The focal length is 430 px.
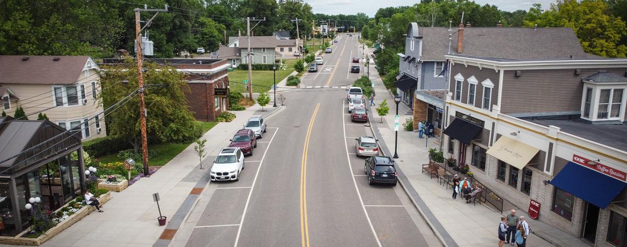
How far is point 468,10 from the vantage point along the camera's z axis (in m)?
68.4

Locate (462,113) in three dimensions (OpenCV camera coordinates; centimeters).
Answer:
(923, -63, 2641)

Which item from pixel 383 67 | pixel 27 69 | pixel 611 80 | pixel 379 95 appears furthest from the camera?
pixel 383 67

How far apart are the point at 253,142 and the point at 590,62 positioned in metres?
21.6

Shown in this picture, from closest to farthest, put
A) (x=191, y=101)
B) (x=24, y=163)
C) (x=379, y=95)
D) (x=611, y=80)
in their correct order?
(x=24, y=163) → (x=611, y=80) → (x=191, y=101) → (x=379, y=95)

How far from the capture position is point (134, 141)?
3108 cm

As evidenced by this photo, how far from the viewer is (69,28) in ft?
146

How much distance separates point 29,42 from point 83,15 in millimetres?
9031

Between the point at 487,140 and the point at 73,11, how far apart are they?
44.9 m

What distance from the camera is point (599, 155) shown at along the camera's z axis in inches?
629

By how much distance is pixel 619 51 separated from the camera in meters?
50.2

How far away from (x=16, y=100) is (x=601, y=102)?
127ft

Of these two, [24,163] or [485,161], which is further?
[485,161]

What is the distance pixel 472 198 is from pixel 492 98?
5578mm

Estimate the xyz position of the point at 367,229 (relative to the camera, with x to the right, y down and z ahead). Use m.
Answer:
(2.34, 4.57, 18.44)

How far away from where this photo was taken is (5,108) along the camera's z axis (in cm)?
3175

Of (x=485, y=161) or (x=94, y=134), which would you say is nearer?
(x=485, y=161)

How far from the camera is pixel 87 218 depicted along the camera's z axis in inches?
776

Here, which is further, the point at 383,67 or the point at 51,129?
the point at 383,67

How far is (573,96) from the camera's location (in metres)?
22.8

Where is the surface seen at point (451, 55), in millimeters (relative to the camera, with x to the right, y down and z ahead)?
(8915, -4431, 27656)

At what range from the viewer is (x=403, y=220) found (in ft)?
64.1

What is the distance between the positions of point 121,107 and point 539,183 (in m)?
24.6
